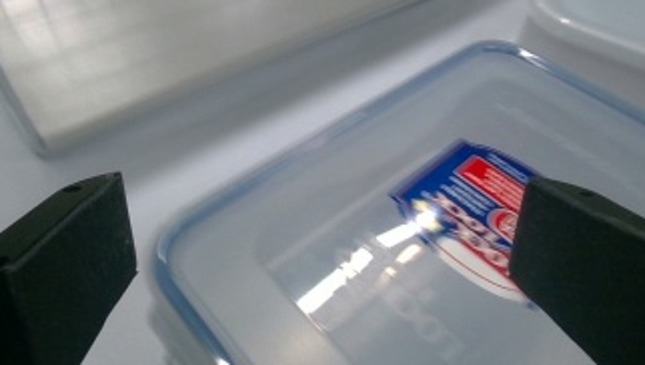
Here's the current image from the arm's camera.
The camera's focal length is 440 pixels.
depth of the surface at (41,97)
I need it in meters. Round it. Digits only.
0.24
From the camera, how far is the surface at (327,103)? I need it in meters. Round it. Digits only.
0.28
Depth-wise, the surface at (69,317) or the surface at (43,19): which comes first?
surface at (69,317)
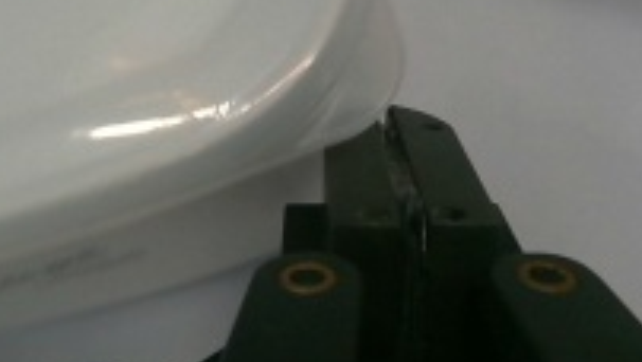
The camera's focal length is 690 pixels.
depth of the surface at (452,58)
I need it in meters. Round it. Digits only.
0.15
From the camera, how far is the surface at (417,119)? I need it in meters. Round it. Digits only.
0.11
Depth-wise, the surface at (30,360) or the surface at (468,195): which comes first?
surface at (468,195)
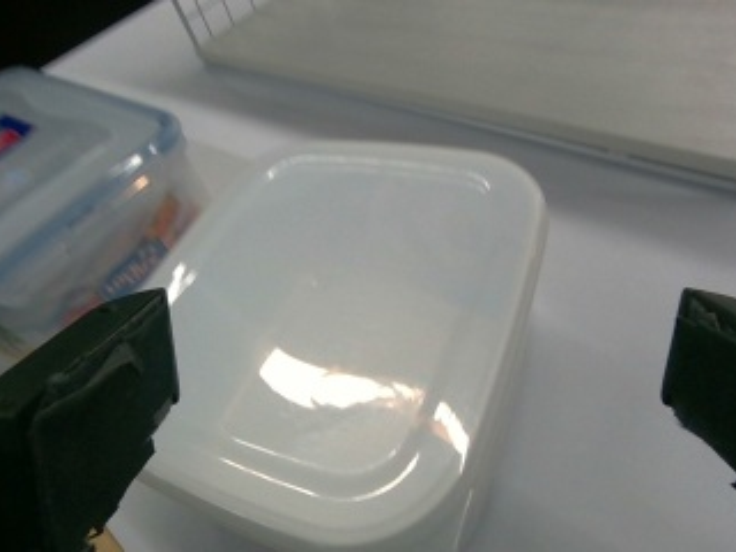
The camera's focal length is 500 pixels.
depth of the surface at (649,527)
I need it in meters. Round it. Digits only.
0.14
From the camera, how far is the surface at (723,56)? I need it in meters. Round it. Digits only.
0.24
Depth-wise, the surface at (711,28) or the surface at (118,438): which comes first?
surface at (118,438)
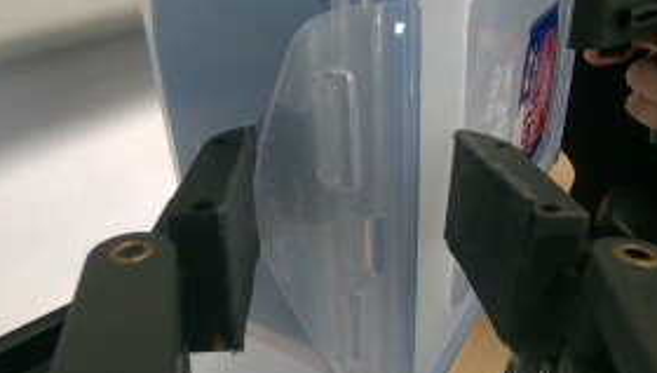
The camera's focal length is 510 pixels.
depth of the surface at (210,172)
I need it in meters. Round it. Digits only.
0.09
From the camera, how far is the surface at (224,357)? I need it in meters. Round it. Digits only.
0.21
Depth-wise, the surface at (655,8) or the surface at (334,219): which comes first?
surface at (334,219)
